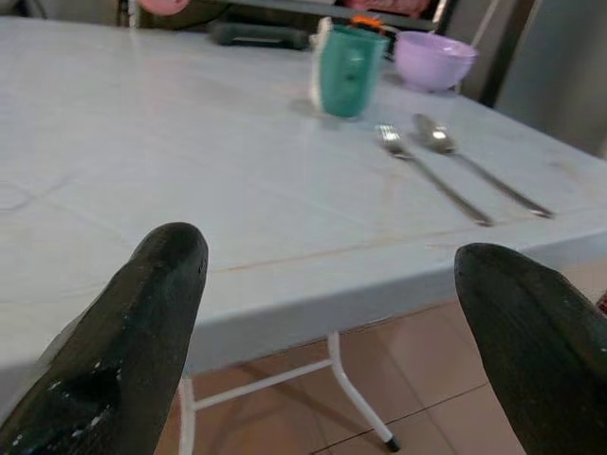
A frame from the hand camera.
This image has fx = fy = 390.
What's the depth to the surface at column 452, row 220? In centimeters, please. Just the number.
30.2
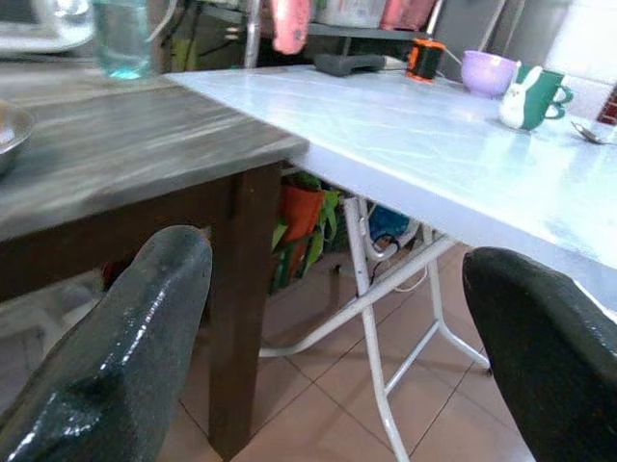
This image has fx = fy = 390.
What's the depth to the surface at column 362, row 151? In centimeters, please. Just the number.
45.8
